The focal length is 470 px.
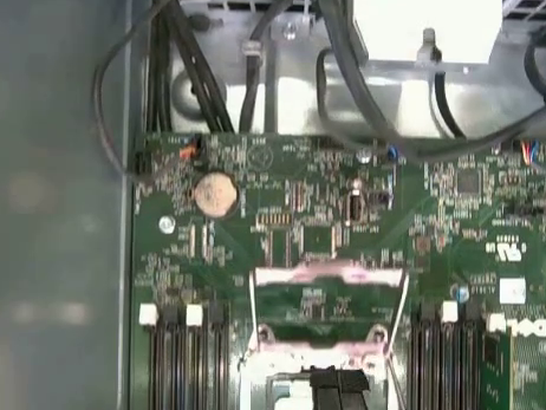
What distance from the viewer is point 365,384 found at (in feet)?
0.471

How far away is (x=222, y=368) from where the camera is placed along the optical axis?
225mm

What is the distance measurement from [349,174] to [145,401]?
0.479 ft

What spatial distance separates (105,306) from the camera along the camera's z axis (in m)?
0.207

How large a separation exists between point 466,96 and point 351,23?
118mm

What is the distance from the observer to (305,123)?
242mm

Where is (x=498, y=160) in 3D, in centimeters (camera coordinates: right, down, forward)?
(11.2, -2.2, 22.4)

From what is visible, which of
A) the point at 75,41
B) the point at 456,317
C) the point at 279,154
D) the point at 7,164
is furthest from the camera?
the point at 279,154

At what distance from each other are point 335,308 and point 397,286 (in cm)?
3.2

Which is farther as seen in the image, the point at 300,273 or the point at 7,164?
the point at 300,273

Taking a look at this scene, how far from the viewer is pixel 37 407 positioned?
0.153 metres

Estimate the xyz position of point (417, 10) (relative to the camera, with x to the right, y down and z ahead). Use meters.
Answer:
(0.046, -0.062, 0.146)

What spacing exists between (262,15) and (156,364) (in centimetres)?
17.7

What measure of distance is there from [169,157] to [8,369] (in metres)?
0.119

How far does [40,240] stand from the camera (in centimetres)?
15.4

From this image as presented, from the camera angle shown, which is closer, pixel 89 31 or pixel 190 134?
pixel 89 31

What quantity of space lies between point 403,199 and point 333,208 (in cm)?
3.5

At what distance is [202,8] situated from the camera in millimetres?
236

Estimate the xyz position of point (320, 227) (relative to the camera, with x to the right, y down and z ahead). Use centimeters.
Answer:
(2.4, 1.1, 22.7)

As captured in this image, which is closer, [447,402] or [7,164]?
[7,164]

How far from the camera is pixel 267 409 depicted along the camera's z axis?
0.221 metres

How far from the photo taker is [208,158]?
9.07 inches

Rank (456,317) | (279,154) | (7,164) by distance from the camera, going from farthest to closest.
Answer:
(279,154), (456,317), (7,164)
